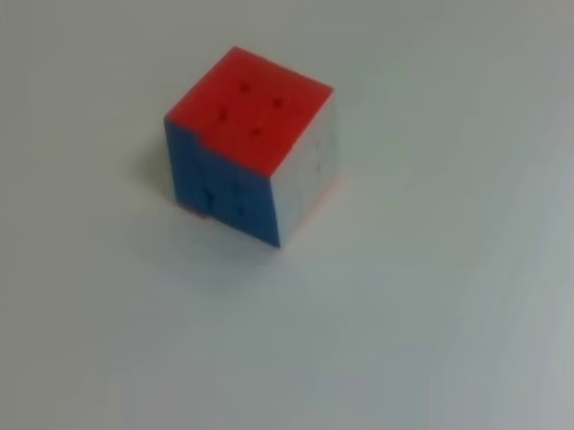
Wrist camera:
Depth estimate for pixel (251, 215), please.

Roughly 44.0 centimeters

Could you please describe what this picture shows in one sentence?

A puzzle cube with red, blue and white faces visible sits on a plain, pale grey surface.

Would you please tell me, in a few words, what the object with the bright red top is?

A puzzle cube

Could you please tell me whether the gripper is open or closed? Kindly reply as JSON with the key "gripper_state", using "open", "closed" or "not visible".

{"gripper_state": "not visible"}

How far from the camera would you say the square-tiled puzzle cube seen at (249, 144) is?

Roughly 41.6 centimeters

